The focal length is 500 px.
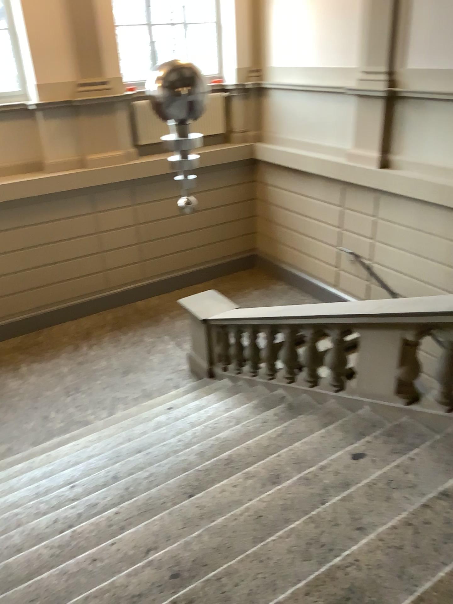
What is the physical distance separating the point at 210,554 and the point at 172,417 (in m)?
2.28

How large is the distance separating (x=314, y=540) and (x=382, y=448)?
35.6 inches

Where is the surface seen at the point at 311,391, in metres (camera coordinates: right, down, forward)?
(0.73, 0.81, 4.23)

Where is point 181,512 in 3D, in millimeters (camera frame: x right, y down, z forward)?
(-254, 1253, 2902)

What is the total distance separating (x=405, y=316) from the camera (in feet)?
10.2

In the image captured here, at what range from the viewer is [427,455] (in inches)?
110

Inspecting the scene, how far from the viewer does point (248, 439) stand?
3.70 m

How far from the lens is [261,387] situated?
4.86 m

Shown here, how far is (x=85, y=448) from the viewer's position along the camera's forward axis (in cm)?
444

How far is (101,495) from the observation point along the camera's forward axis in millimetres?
3373

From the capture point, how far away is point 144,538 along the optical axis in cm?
272

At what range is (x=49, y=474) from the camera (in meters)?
4.01

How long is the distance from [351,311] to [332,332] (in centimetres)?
51

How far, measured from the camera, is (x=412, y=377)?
3.27 meters

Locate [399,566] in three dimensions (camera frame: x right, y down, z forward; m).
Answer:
(0.70, 1.09, 2.02)

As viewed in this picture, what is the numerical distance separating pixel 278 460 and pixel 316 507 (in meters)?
0.69

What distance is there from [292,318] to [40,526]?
2244 mm
